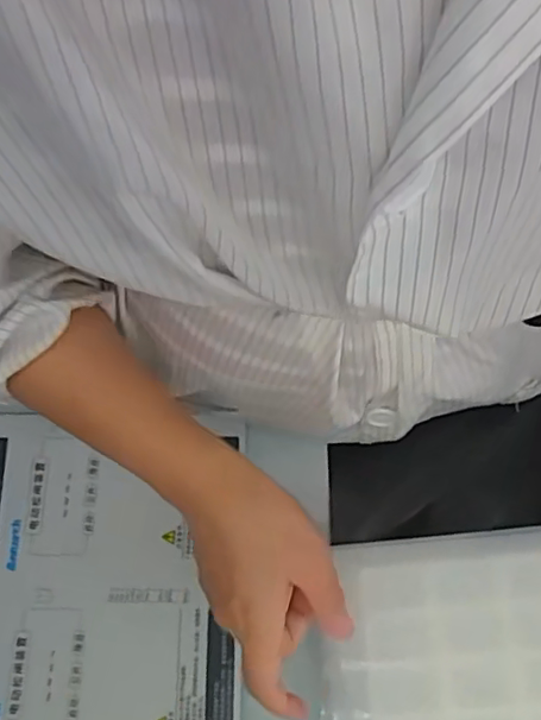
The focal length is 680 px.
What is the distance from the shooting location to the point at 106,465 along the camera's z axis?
1.699 ft

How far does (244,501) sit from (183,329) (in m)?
0.10

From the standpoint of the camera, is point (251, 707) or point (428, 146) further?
point (251, 707)

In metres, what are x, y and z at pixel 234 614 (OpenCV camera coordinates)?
(-0.019, 0.135, 0.336)

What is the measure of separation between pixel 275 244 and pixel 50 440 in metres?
0.33

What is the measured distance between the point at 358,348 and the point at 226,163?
0.472ft

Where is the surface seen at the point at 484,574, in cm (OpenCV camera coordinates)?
(13.1, 13.2, 39.3)

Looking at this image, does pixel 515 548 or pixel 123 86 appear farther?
pixel 515 548

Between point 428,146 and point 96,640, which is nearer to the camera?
point 428,146

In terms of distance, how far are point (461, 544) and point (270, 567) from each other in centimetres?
13.4

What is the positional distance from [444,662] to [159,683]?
19.8cm

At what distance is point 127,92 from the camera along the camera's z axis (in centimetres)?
22.0

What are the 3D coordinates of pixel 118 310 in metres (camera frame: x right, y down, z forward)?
(-0.088, -0.022, 0.408)

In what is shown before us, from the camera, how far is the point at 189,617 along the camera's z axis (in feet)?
1.49

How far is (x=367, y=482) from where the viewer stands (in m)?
0.58

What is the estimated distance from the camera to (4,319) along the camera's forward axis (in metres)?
0.34

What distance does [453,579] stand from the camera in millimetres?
393

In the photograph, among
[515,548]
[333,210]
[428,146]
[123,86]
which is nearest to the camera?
[428,146]

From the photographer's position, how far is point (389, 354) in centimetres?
36.1

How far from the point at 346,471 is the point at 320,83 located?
0.40 meters

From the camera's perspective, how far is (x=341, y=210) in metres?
0.24

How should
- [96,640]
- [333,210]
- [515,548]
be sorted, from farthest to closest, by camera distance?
[96,640]
[515,548]
[333,210]

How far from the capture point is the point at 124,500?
19.71 inches
